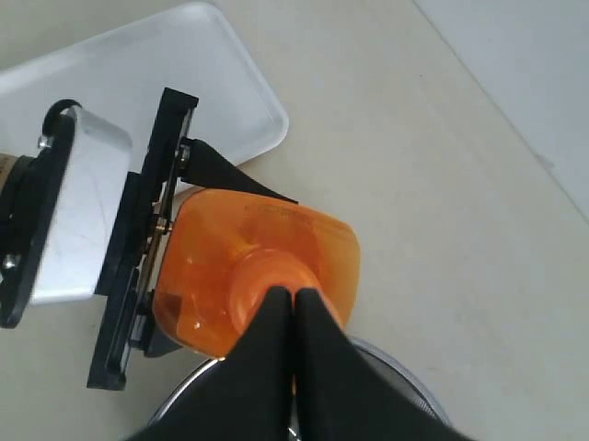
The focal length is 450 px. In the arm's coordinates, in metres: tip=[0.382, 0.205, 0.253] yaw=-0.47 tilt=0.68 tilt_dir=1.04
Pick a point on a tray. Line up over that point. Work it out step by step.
Tray: pixel (213, 92)
Spot straight below the gripper: (270, 342)
Offset right in the image ≈ -0.062 m
Offset up in the image ≈ 0.228 m
Image right, in the arm's axes = (cos(yaw), sin(yaw)) = (cos(-0.47), sin(-0.47)) = (0.892, -0.453)
Image up, in the arm's axes = (-sin(yaw), cos(yaw)) = (0.453, 0.892)
Move = offset right × image right + offset up × image up = -0.062 × (0.892, -0.453) + 0.228 × (0.453, 0.892) = (0.048, 0.231) m
Target = tip + move = (0.382, 0.205) + (0.048, 0.231) = (0.430, 0.436) m
Distance to move = √(0.048² + 0.231²) = 0.236 m
Lined up already (within 0.02 m)? 0.236 ≥ 0.02, so no
